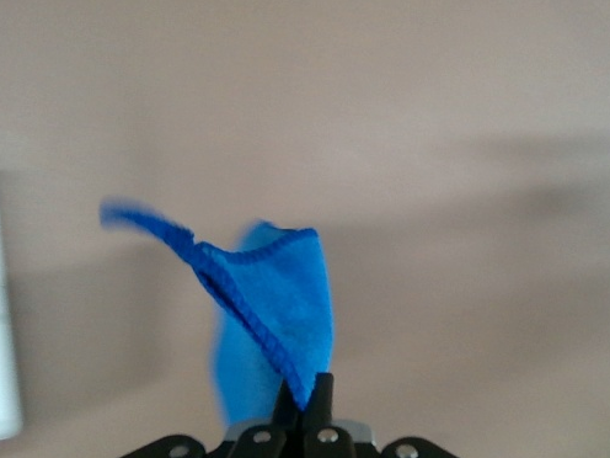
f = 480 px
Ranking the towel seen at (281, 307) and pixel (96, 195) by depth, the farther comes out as pixel (96, 195).
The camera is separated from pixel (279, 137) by 51 cm.
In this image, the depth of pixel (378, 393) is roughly 56 cm.
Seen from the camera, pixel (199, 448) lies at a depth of 12 cm.
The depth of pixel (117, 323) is 46 cm.
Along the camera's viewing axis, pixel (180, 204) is 48 cm out.
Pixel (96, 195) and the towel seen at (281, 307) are 31 cm apart.
